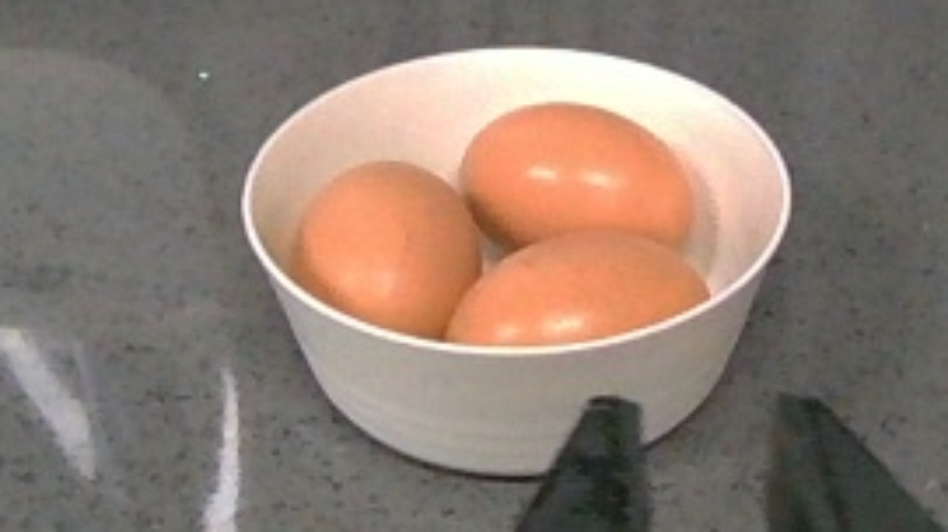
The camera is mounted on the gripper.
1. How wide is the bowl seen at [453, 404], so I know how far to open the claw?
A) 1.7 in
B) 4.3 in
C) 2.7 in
B) 4.3 in
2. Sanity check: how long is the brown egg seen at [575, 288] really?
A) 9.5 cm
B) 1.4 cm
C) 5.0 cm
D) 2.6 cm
C) 5.0 cm
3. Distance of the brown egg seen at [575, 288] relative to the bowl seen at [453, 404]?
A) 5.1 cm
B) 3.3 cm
B) 3.3 cm
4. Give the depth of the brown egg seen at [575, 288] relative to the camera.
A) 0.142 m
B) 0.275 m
B) 0.275 m
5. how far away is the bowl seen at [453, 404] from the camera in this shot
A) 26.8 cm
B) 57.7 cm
A) 26.8 cm
